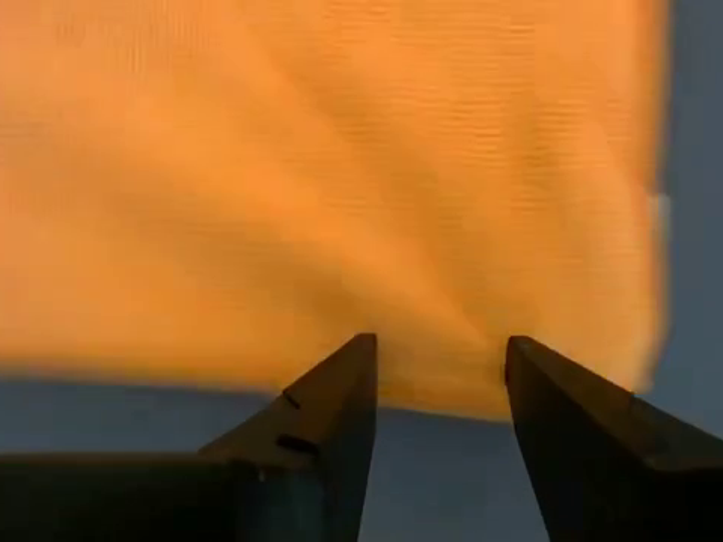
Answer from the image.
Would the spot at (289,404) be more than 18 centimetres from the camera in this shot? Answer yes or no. No
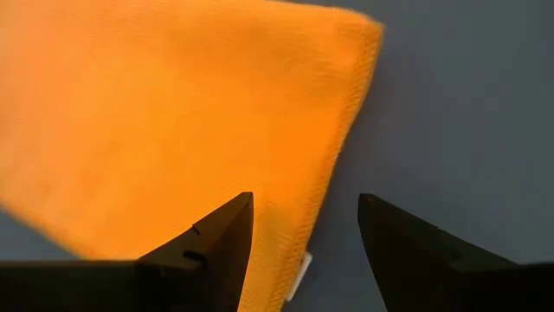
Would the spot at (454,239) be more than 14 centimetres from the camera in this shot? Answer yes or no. No
